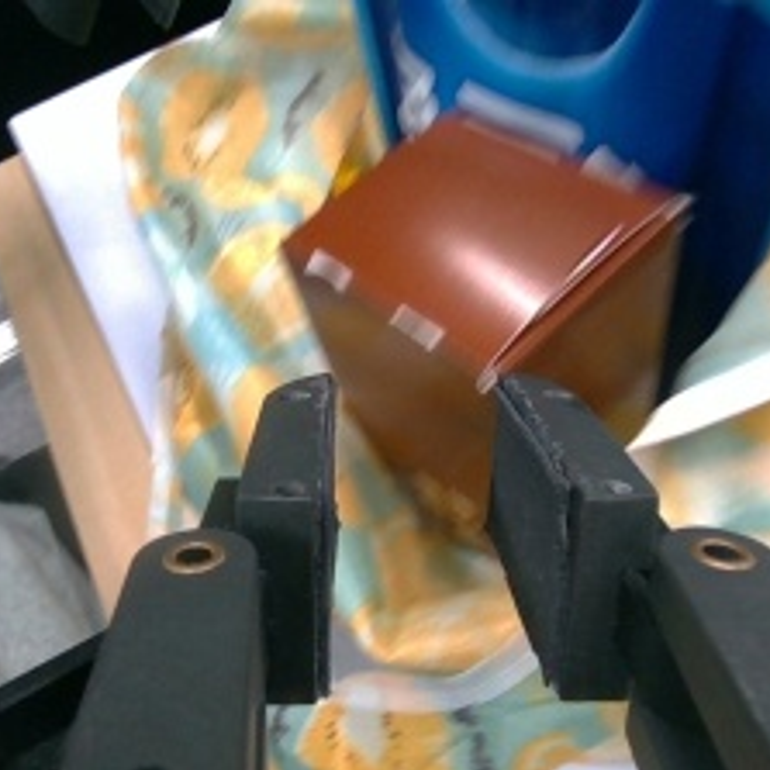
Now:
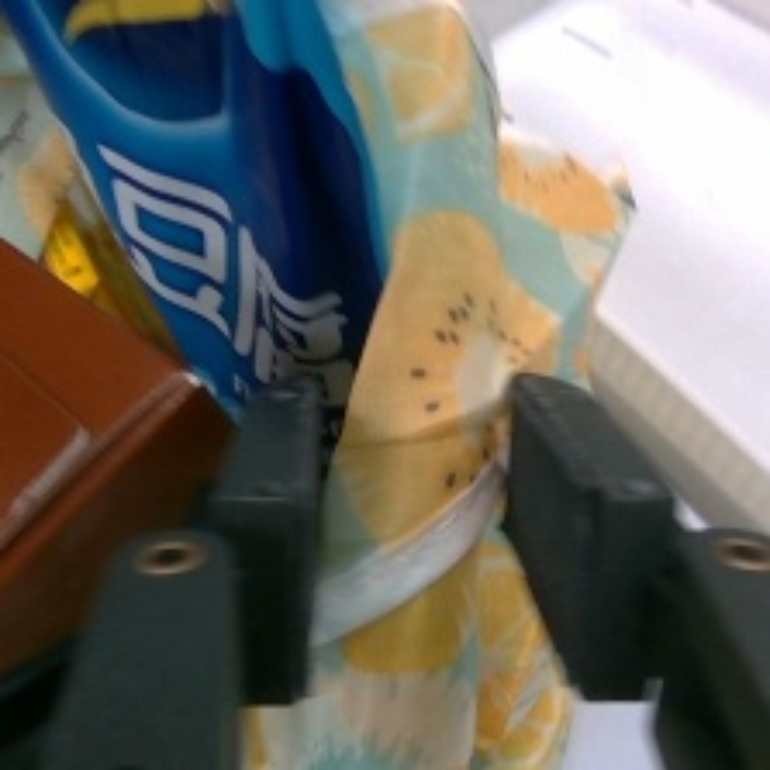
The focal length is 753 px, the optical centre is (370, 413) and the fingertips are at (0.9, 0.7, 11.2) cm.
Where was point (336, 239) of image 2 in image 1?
[715, 147]
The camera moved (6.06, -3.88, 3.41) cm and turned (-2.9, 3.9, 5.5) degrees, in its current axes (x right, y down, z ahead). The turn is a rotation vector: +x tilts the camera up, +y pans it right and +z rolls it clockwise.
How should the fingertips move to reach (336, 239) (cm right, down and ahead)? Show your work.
Same point in image 1: (715, 147)
Lens distortion: small
With the camera's turn undone = (715, 147) rotated by (2.9, -3.9, -5.5) degrees = (633, 82)
Shift in x = 633 − 336 = 297 px
Pixels from centre = 633 − 370 = 263 px
Depth = (focal length × move right − pixels from centre × move ahead) / shift = (753 × 6.06 − 263 × 3.41) / 297 = (4563.18 − 896.83) / 297 = 3666.35 / 297 = 12.3 cm
Right of the camera = (x − centre x) × depth / focal length = (336 − 370) × 12.3 / 753 = -0.6 cm
Down from the camera = (y − centre y) × depth / focal length = (239 − 413) × 12.3 / 753 = -2.8 cm
From the fingertips = (right, down, depth) − fingertips = (-0.6, -2.8, 12.3) − (0.9, 0.7, 11.2) = (-1.5, -3.5, 1.1) cm
Between the fingers? no
